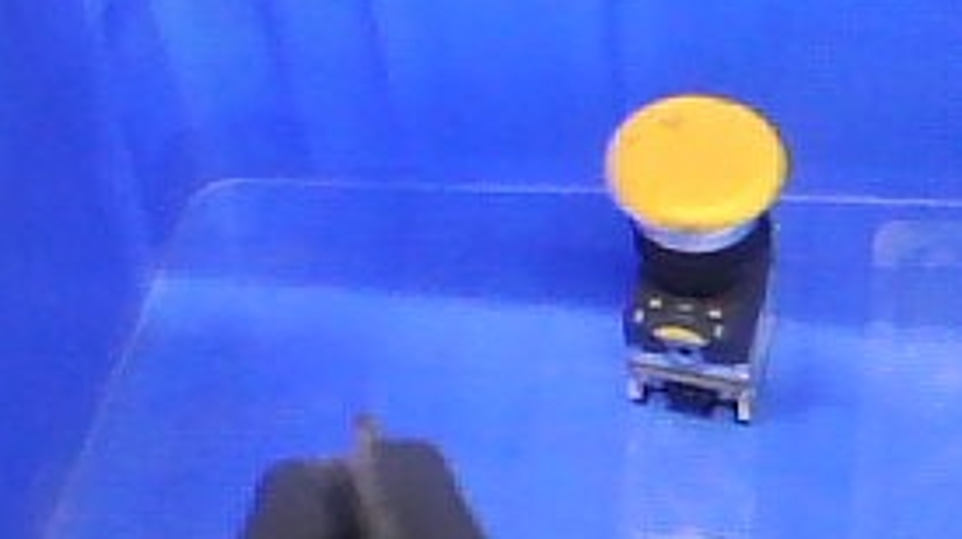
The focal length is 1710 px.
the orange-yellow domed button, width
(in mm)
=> 37
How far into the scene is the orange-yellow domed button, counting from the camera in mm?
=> 360
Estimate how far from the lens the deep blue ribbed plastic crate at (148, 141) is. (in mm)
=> 457
